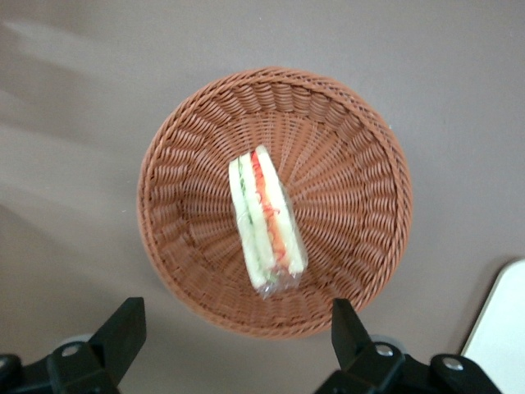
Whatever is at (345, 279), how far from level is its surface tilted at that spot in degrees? 60 deg
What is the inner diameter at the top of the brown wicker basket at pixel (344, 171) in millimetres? 273 millimeters
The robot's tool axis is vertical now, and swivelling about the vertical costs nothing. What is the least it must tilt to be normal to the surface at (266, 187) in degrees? 38 deg
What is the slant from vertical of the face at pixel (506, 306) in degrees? 88 deg
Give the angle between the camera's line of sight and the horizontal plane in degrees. 81 deg
